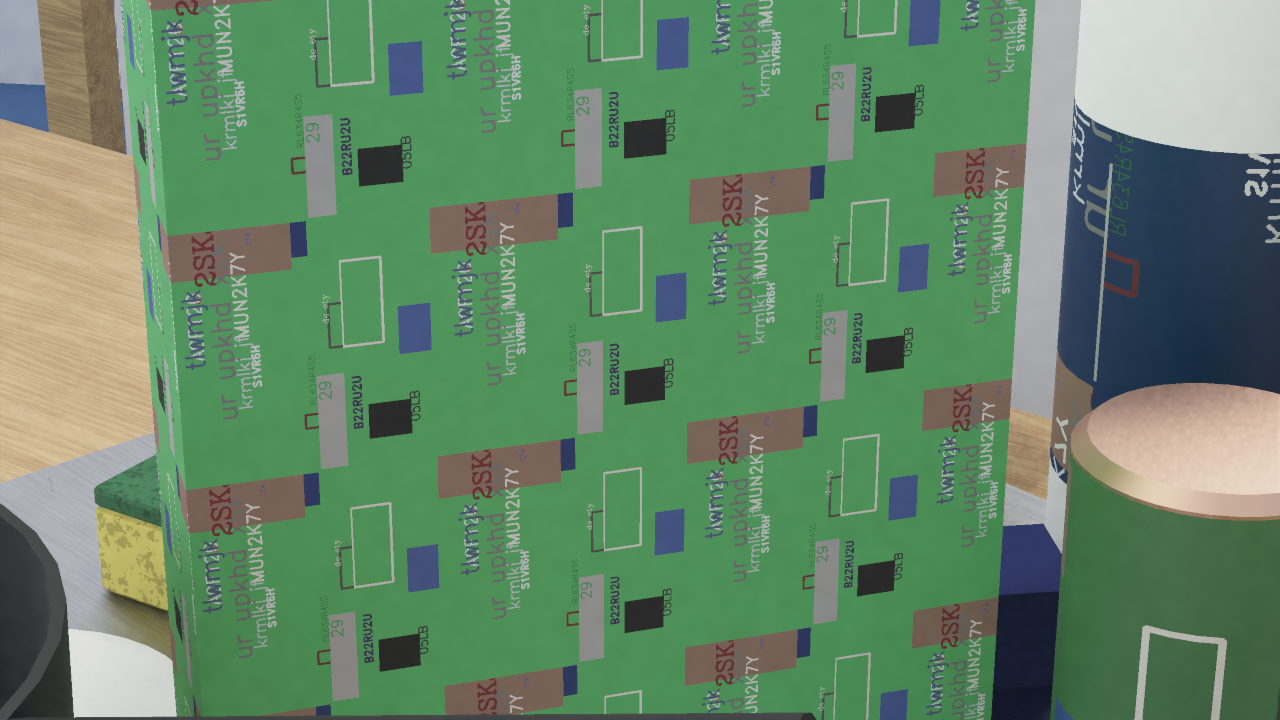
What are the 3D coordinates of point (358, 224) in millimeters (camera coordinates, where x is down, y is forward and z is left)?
(-30, 599, 63)

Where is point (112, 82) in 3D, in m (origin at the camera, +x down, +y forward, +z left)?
(-0.381, 3.671, 0.725)

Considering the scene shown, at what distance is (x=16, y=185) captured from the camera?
116.7 cm

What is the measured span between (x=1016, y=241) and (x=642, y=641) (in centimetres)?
13.5

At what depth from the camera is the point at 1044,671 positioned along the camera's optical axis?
30.34 inches

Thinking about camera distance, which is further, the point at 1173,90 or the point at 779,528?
the point at 1173,90

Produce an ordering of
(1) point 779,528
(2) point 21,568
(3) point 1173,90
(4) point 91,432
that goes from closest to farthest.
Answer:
1. (2) point 21,568
2. (1) point 779,528
3. (3) point 1173,90
4. (4) point 91,432

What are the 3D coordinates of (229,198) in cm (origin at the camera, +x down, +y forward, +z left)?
(-3.6, 58.7, 9.0)

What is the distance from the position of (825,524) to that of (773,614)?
1.06 inches

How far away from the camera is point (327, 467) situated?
0.620 metres

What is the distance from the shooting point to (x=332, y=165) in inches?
23.30

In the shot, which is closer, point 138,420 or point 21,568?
point 21,568

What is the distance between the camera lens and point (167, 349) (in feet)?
2.008

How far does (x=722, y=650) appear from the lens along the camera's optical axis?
0.674 meters

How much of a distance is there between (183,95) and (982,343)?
21.0cm

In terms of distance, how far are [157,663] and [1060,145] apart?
53.7cm

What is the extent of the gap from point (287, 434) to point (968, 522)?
180 millimetres

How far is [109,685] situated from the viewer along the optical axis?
76.4 centimetres

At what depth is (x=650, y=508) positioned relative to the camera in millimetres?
651

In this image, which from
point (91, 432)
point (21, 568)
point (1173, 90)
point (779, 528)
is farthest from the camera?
point (91, 432)

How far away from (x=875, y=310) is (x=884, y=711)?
0.114m

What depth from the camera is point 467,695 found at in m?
0.655
